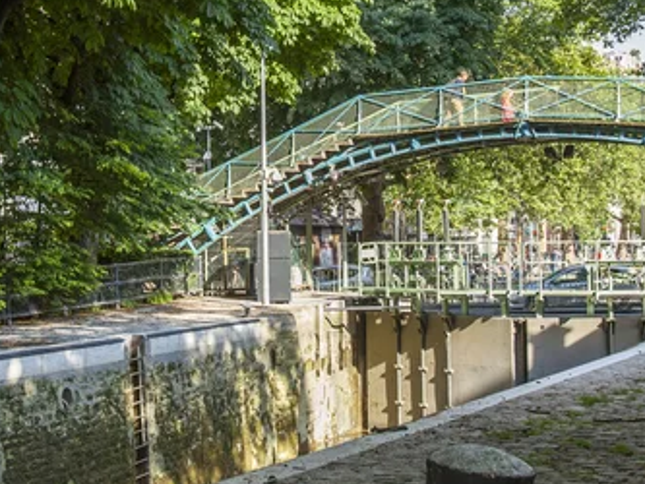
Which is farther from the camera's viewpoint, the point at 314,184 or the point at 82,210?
the point at 314,184

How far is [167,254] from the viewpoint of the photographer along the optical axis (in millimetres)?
27190

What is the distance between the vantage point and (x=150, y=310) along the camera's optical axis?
80.6 ft

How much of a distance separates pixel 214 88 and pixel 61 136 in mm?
7712

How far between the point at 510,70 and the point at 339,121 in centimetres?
916

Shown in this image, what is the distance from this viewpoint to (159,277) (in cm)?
2662

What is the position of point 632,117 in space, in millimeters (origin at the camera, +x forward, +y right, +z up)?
(27406, 7249, 2922)

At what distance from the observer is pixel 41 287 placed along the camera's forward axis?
21374mm

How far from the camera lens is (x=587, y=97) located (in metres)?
28.1

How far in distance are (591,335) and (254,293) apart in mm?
8450

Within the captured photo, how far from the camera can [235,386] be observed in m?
18.8

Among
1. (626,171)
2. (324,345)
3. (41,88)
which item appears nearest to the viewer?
(41,88)

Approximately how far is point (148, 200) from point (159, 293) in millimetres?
4401

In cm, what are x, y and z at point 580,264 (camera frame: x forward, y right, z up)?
(2768, 606, -52)

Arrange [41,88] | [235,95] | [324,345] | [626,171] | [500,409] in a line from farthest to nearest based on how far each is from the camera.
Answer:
[626,171], [235,95], [324,345], [41,88], [500,409]

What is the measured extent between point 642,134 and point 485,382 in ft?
22.9

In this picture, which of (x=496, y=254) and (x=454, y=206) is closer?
(x=496, y=254)

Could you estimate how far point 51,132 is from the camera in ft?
65.4

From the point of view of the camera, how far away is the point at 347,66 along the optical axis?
32758mm

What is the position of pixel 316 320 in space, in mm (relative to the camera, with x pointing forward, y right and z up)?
(23568, -112, -1556)

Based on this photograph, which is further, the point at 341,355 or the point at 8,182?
the point at 341,355

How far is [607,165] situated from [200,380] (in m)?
34.6

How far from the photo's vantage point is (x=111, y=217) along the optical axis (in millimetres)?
22312
